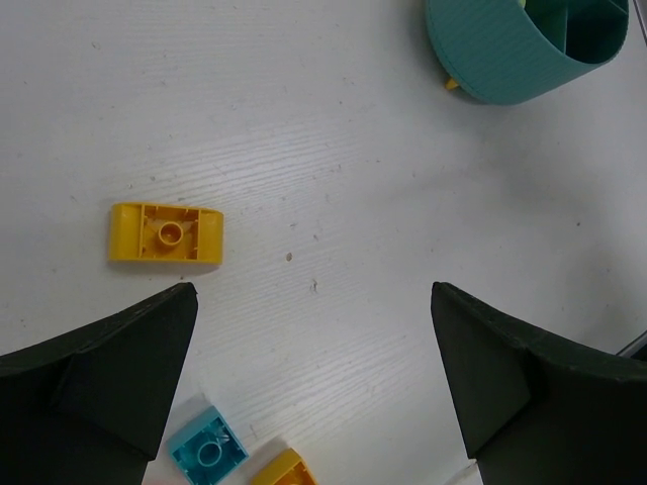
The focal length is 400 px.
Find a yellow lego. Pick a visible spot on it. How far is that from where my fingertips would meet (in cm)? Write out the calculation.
Where the fingertips would meet: at (310, 291), depth ≈ 14.9 cm
Yellow lego: at (147, 231), depth ≈ 22.0 cm
Ahead = object depth − fingertip depth = 22.0 − 14.9 = 7.1 cm
Right of the fingertips ≈ -9.4 cm
Down from the fingertips ≈ -2.5 cm
Total distance = √(ahead² + right² + down²) = √(7.1² + (-9.4)² + (-2.5)²) = 12.0 cm
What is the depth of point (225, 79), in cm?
26.7
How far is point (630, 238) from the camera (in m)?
0.452
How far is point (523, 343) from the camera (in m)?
0.086
